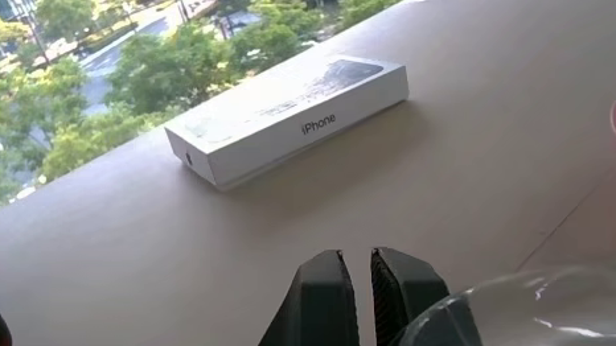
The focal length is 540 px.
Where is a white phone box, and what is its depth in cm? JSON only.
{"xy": [288, 118], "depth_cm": 37.2}
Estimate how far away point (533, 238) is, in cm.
24.5
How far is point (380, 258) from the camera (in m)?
0.094
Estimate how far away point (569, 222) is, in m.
0.248
